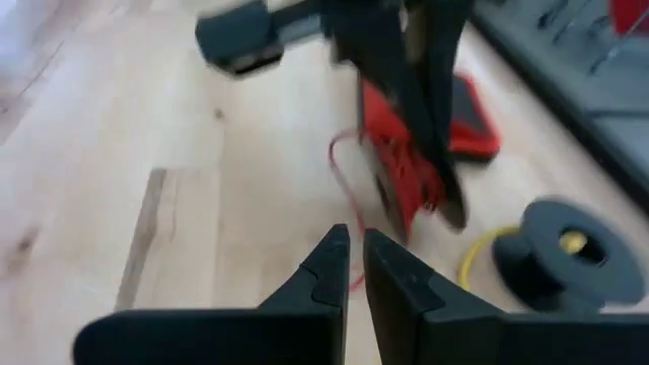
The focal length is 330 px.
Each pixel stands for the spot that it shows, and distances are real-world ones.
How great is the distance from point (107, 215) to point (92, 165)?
0.04 metres

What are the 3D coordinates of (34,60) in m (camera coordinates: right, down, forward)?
(-0.239, -0.102, 0.267)

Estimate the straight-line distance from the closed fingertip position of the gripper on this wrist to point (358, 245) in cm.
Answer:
9.2

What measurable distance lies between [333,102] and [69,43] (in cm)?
24.2

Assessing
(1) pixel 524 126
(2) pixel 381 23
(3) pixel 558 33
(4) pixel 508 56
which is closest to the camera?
(2) pixel 381 23

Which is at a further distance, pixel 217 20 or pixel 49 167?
pixel 49 167

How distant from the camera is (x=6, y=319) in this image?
0.15 meters

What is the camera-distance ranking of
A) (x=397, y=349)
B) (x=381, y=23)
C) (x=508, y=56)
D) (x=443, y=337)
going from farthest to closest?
(x=508, y=56)
(x=381, y=23)
(x=397, y=349)
(x=443, y=337)

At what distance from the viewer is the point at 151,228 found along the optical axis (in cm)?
18.5

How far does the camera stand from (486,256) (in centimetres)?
20.8

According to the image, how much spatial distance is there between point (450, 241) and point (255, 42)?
16.4cm

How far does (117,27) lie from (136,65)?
73mm

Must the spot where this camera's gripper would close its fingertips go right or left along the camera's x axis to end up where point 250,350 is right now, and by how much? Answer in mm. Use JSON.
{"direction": "left", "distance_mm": 19}

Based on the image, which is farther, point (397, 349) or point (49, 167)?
point (49, 167)

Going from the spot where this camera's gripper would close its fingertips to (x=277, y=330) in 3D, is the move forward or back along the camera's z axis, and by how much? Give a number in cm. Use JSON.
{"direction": "back", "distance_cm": 7.4}

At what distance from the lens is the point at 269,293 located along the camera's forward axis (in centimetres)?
17.1

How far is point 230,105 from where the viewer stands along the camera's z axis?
10.50 inches

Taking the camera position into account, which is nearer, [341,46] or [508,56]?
[341,46]

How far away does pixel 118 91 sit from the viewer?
0.26m

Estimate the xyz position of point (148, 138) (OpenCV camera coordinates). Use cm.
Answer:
(-12.5, -3.2, 23.0)

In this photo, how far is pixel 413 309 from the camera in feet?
0.21

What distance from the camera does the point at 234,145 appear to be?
0.781 ft

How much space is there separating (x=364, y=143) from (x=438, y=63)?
11.2 centimetres

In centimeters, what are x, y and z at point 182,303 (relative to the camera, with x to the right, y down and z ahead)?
(-7.1, 5.9, 16.1)

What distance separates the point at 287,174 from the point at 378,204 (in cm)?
6.5

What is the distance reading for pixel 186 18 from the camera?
1.150 ft

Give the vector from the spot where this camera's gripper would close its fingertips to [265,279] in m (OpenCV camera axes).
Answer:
(-0.043, 0.032, 0.067)
